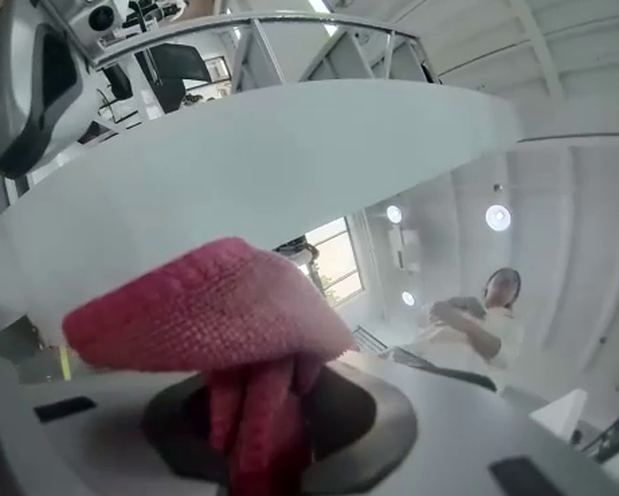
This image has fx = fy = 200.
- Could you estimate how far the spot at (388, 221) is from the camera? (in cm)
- About 599.3 cm.
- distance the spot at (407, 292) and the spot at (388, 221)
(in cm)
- About 249.1 cm.
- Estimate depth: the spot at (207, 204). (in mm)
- About 266 mm.
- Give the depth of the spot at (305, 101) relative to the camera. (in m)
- About 0.302 m.
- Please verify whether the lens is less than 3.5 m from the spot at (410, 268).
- No.
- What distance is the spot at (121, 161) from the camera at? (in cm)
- About 20.7 cm.
